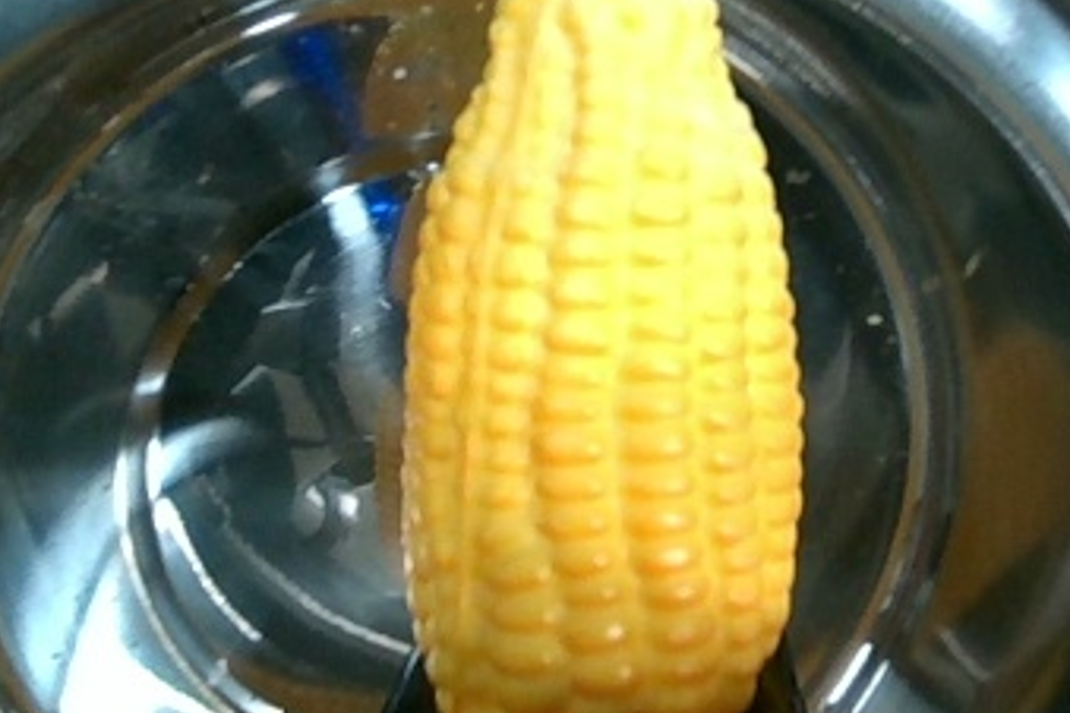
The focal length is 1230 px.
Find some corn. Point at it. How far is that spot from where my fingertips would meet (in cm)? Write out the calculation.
Where the fingertips would meet: pixel (609, 654), depth ~ 16.4 cm
Corn: pixel (594, 399), depth ~ 11.9 cm
Ahead = object depth - fingertip depth = 11.9 - 16.4 = -4.5 cm
Right of the fingertips ~ 0.2 cm
Down from the fingertips ~ -4.1 cm
Distance = sqrt(ahead**2 + right**2 + down**2) = sqrt((-4.5)**2 + 0.2**2 + (-4.1)**2) = 6.1 cm
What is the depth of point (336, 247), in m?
0.24
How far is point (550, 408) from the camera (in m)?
0.12
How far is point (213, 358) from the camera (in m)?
0.24
